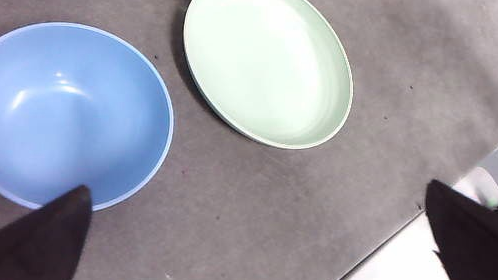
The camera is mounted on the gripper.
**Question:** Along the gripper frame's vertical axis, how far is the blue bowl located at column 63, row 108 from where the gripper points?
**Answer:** 0.068 m down

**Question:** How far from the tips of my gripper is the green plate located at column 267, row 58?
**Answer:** approx. 0.361 m

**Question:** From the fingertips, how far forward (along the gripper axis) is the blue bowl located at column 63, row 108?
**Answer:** approx. 0.219 m

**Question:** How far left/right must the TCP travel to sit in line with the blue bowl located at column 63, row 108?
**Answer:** 0.153 m left

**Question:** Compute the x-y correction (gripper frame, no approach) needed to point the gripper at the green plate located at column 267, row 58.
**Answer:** 0.006 m right, then 0.069 m down

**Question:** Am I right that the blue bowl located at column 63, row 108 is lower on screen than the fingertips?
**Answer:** no

